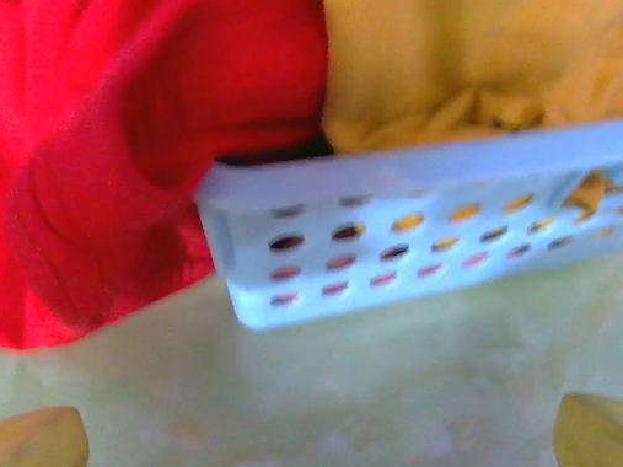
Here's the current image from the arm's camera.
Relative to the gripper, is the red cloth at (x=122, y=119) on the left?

yes

